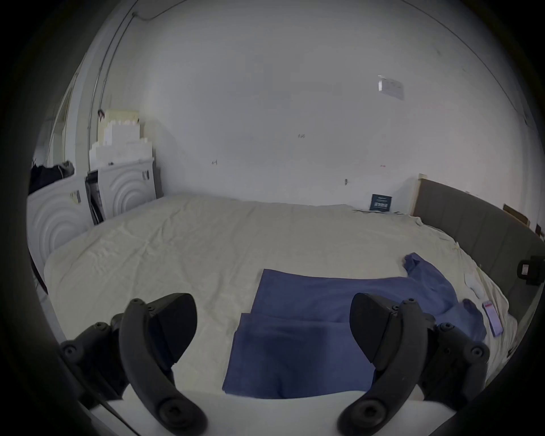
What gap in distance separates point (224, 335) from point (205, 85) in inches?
59.24

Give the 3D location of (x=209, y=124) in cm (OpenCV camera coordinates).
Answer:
(-48.3, -71.7, 103.1)

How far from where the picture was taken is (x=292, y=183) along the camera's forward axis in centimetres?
109.7

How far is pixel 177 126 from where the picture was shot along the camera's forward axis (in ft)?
3.492

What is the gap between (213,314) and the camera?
0.944 feet

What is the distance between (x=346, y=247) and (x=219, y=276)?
1.444 ft

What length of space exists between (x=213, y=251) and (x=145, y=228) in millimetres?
427

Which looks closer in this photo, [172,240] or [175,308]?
[175,308]

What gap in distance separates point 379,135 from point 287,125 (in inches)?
25.79

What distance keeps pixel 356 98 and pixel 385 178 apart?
0.609m

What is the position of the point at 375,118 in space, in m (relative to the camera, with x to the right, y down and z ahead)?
(0.706, -0.693, 0.825)

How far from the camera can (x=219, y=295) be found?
0.340 metres

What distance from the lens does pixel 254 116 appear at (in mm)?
969

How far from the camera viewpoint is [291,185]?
1.100 metres

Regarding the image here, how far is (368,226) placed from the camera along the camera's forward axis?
722 mm

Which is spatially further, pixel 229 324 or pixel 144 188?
pixel 144 188

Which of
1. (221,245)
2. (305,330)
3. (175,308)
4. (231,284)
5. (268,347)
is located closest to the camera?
(175,308)

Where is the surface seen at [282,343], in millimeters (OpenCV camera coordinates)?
(17, 231, 238)

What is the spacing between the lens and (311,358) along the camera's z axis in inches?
8.21

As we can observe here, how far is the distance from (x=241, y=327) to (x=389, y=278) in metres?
0.415

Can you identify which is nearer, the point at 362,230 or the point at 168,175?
the point at 362,230

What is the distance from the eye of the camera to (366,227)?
715 millimetres

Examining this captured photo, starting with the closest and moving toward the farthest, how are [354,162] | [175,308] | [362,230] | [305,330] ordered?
[175,308] < [305,330] < [362,230] < [354,162]
